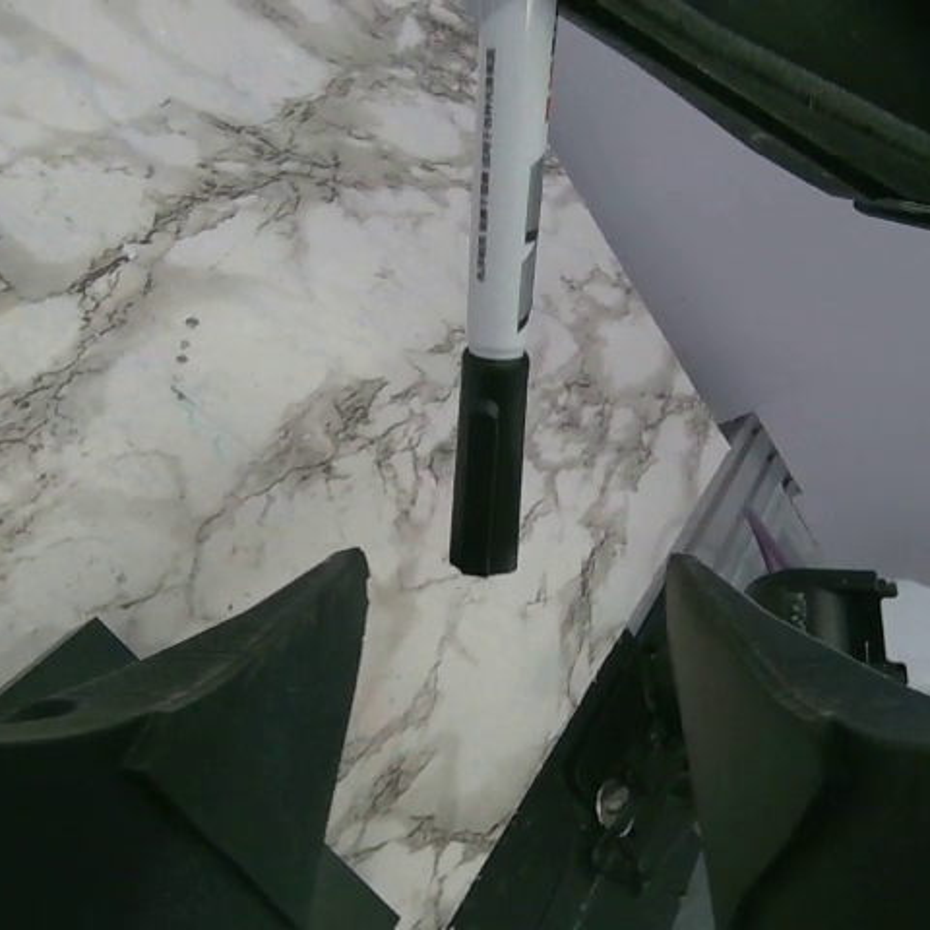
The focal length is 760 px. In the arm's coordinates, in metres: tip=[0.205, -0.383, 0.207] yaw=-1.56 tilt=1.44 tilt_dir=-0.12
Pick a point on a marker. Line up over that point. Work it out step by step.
Marker: pixel (514, 28)
Going straight down, the gripper lands at: (143, 717)
Offset right in the image ≈ -0.058 m (measured in the arm's xy plane; from this camera angle, the point appears right of the landing spot)
Offset up in the image ≈ 0.042 m
Image right, in the arm's axes = (cos(yaw), sin(yaw)) = (cos(-1.56), sin(-1.56)) = (0.011, -1.000)
Image up, in the arm's axes = (-sin(yaw), cos(yaw)) = (1.000, 0.011)
Move = offset right × image right + offset up × image up = -0.058 × (0.011, -1.000) + 0.042 × (1.000, 0.011) = (0.041, 0.058) m
Target = tip + move = (0.205, -0.383) + (0.041, 0.058) = (0.246, -0.325) m
Distance to move = √(0.041² + 0.058²) = 0.071 m
Lined up before moving (within 0.02 m)? 0.071 ≥ 0.02, so no
